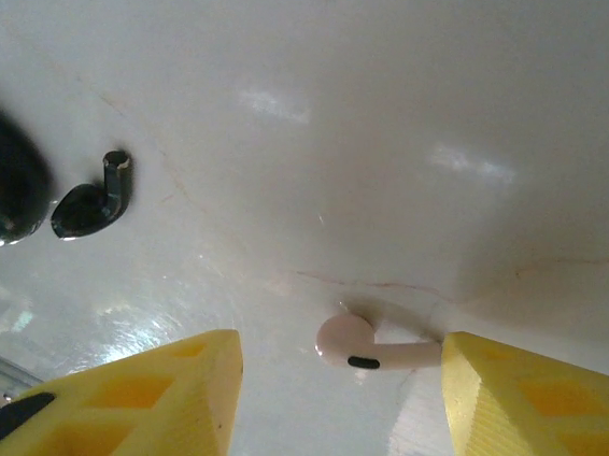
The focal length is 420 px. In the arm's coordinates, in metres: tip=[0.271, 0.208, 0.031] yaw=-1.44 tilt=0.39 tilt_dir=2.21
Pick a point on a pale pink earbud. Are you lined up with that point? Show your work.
Pale pink earbud: pixel (345, 336)
Where the gripper would land: (365, 291)
Offset right in the image ≈ -0.003 m
Offset up in the image ≈ -0.011 m
Image right, in the arm's axes = (cos(yaw), sin(yaw)) = (cos(-1.44), sin(-1.44)) = (0.130, -0.991)
Image up, in the arm's axes = (-sin(yaw), cos(yaw)) = (0.991, 0.130)
Move = offset right * image right + offset up * image up = -0.003 * (0.130, -0.991) + (-0.011) * (0.991, 0.130) = (-0.011, 0.002) m
Target = tip + move = (0.271, 0.208) + (-0.011, 0.002) = (0.260, 0.210) m
Length of the move = sqrt((-0.011)^2 + 0.002^2) = 0.011 m
Lined up (within 0.02 m)? 0.011 < 0.02, so yes
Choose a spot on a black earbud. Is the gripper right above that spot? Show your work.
Black earbud: pixel (90, 207)
Where the gripper would land: (365, 291)
Offset right in the image ≈ -0.077 m
Offset up in the image ≈ 0.012 m
Image right, in the arm's axes = (cos(yaw), sin(yaw)) = (cos(-1.44), sin(-1.44)) = (0.130, -0.991)
Image up, in the arm's axes = (-sin(yaw), cos(yaw)) = (0.991, 0.130)
Move = offset right * image right + offset up * image up = -0.077 * (0.130, -0.991) + 0.012 * (0.991, 0.130) = (0.002, 0.078) m
Target = tip + move = (0.271, 0.208) + (0.002, 0.078) = (0.273, 0.286) m
Length of the move = sqrt(0.002^2 + 0.078^2) = 0.078 m
Lined up (within 0.02 m)? 0.078 >= 0.02, so no
